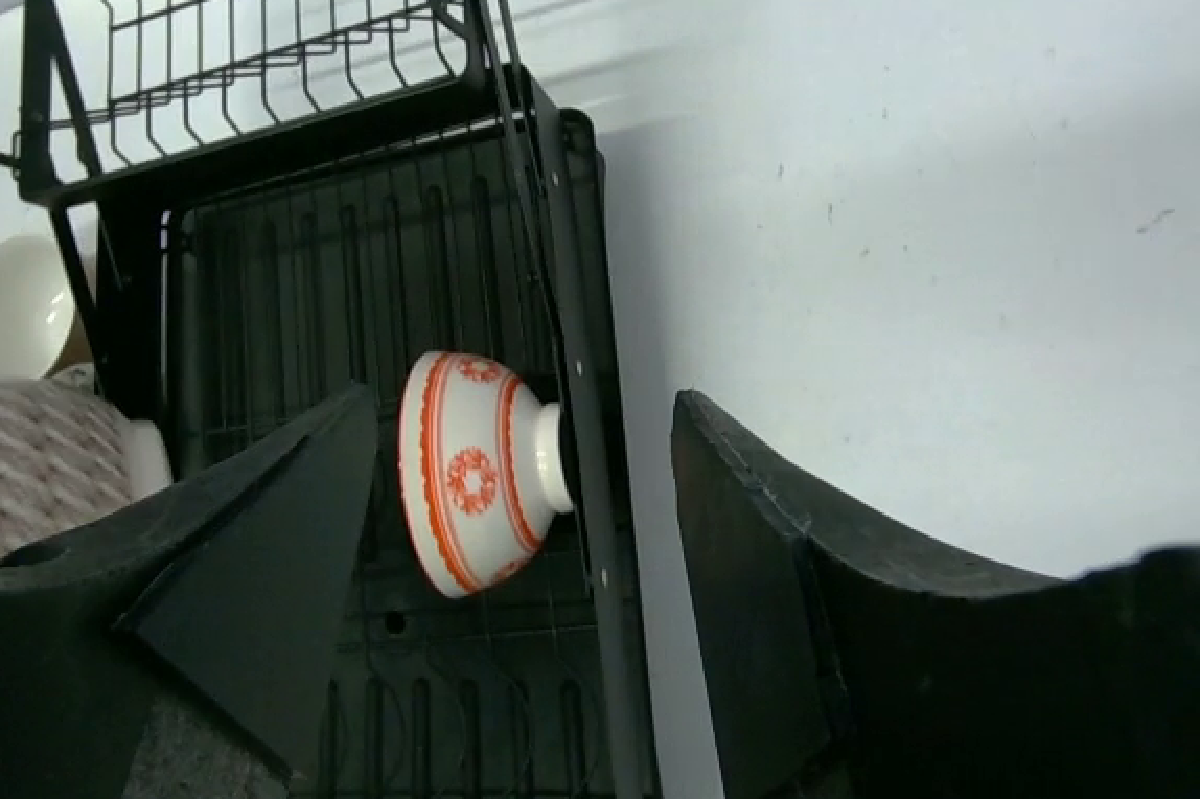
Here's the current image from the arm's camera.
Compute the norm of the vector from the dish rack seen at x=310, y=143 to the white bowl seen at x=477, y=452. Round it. About 20 cm
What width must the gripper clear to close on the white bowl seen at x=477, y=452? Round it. About 7 cm
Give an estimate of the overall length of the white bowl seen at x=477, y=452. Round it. About 10 cm
